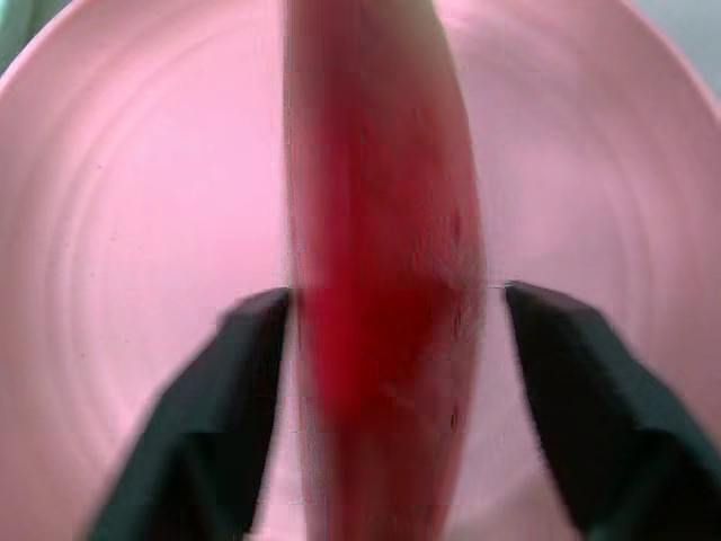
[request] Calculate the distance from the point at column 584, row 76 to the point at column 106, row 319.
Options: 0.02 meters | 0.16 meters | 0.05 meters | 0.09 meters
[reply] 0.16 meters
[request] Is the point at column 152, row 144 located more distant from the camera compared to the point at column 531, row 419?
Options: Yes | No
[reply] Yes
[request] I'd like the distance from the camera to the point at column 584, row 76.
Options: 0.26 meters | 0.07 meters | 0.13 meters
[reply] 0.13 meters
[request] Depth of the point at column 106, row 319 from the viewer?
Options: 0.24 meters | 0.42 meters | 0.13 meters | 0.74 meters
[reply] 0.13 meters
